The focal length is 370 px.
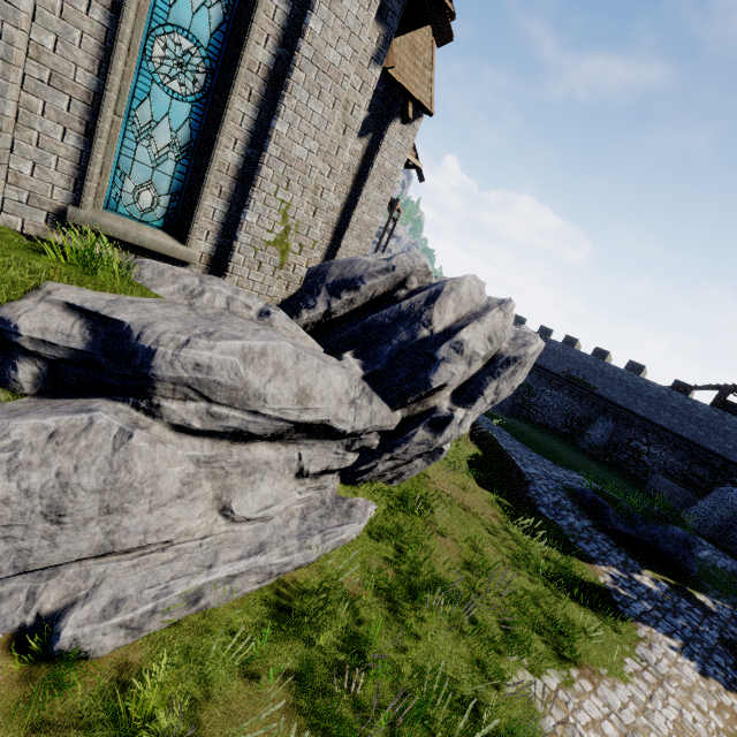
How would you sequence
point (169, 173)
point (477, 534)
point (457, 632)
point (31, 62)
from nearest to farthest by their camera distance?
point (31, 62) → point (169, 173) → point (457, 632) → point (477, 534)

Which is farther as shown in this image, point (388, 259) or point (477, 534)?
point (477, 534)

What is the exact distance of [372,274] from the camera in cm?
750

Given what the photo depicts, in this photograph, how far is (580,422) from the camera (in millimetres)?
30516

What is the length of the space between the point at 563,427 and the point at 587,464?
773cm

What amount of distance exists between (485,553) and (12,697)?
9074mm

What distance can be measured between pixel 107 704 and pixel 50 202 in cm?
612

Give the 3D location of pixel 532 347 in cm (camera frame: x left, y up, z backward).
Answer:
(-364, 47, -817)

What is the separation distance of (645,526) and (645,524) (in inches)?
4.0

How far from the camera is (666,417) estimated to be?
2598 cm

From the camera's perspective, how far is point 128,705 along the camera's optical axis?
375cm

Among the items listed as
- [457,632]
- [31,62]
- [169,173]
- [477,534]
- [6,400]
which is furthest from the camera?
[477,534]

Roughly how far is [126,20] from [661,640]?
16.6m

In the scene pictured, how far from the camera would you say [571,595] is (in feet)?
33.1

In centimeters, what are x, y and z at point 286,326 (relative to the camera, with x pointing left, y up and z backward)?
(141, 72, -629)

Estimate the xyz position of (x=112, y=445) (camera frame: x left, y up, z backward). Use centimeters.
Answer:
(264, -79, -379)

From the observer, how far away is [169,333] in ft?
13.9

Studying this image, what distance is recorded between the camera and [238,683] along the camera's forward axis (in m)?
4.53

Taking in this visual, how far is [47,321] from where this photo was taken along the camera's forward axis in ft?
13.7

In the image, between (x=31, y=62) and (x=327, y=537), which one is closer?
(x=31, y=62)

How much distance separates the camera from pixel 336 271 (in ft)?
25.0

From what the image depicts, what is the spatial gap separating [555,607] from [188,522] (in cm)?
924
